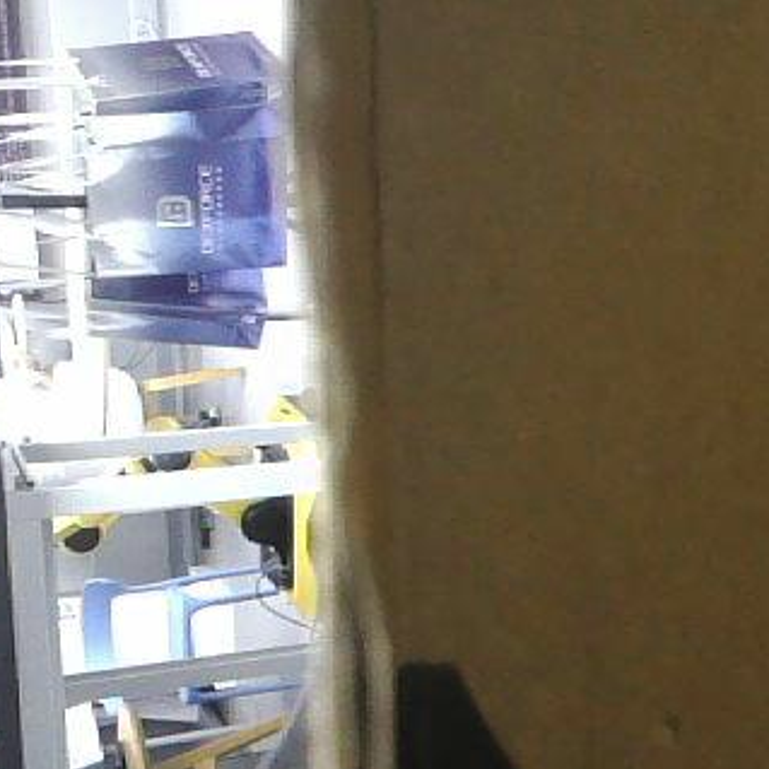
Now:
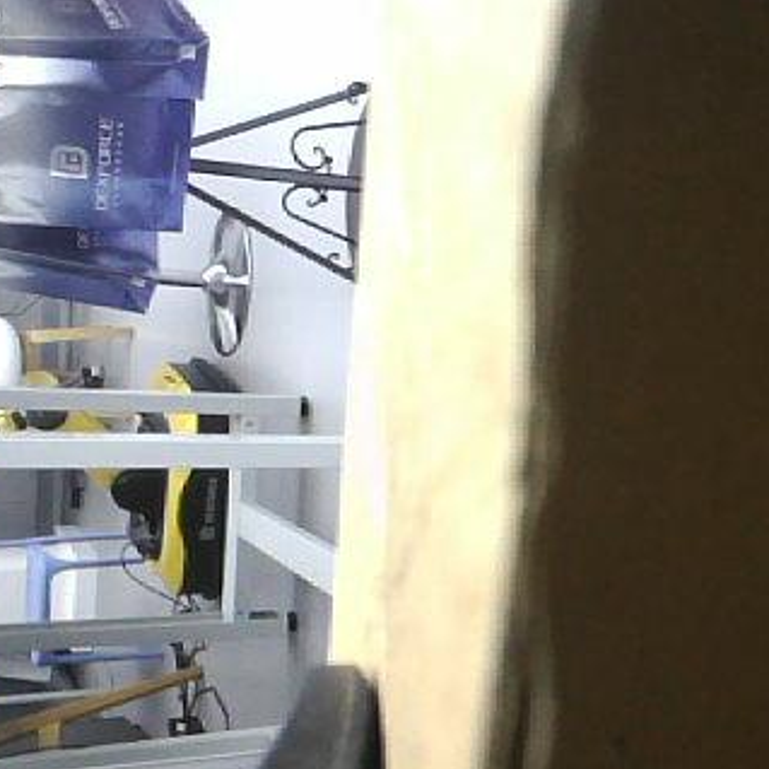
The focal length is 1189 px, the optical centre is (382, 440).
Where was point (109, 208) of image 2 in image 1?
[215, 251]
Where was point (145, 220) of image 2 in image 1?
[251, 259]
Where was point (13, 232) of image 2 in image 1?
[128, 285]
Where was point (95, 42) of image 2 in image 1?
[188, 93]
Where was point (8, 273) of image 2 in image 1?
[126, 324]
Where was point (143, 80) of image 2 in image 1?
[236, 124]
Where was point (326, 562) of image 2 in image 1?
hidden
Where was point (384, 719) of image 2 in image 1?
moved
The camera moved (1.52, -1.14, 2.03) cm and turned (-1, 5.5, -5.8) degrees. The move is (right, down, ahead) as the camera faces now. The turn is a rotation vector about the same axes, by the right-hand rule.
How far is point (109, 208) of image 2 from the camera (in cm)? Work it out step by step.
Same point in image 1: (215, 251)
Lens distortion: small
Corrected for the turn = (215, 251) rotated by (1, -5.5, 5.8) degrees = (118, 204)
Disparity in x = 118 - 109 = 9 px, too small to triangulate
Depth ~ 265.8 cm
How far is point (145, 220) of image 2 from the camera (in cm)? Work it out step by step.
Same point in image 1: (251, 259)
Lens distortion: small
Corrected for the turn = (251, 259) rotated by (1, -5.5, 5.8) degrees = (154, 217)
Disparity in x = 154 - 145 = 9 px, too small to triangulate
Depth ~ 271.6 cm
